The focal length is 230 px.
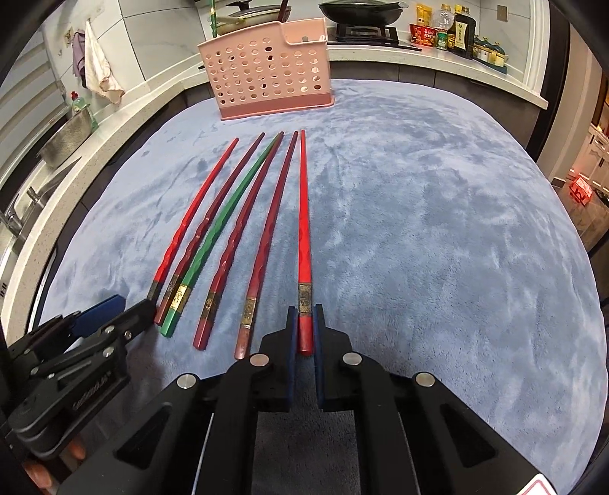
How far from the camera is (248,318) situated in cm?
13.9

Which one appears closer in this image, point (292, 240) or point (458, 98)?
point (292, 240)

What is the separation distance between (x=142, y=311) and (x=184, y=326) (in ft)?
0.11

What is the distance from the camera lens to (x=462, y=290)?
12.9 cm

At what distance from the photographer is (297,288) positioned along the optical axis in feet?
0.49

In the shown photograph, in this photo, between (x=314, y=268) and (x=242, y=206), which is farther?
(x=242, y=206)

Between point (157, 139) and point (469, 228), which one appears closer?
point (469, 228)

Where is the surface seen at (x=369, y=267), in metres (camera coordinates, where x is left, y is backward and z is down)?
(-0.041, -0.150, 0.007)

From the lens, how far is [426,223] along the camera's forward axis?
161mm

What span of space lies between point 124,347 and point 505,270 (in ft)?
0.85

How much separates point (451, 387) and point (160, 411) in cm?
13.9

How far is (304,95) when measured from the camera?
286 mm

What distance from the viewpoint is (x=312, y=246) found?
16.4 centimetres

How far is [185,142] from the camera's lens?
0.994 ft

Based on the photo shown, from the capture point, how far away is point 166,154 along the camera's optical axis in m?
0.29

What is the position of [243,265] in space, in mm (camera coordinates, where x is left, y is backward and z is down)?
(45, -164, 7)

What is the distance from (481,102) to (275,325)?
36.29 inches

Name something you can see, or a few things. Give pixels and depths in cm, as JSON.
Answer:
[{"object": "table", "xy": [438, 229], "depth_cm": 15.7}, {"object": "pink basket", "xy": [267, 76], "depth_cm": 26.2}]
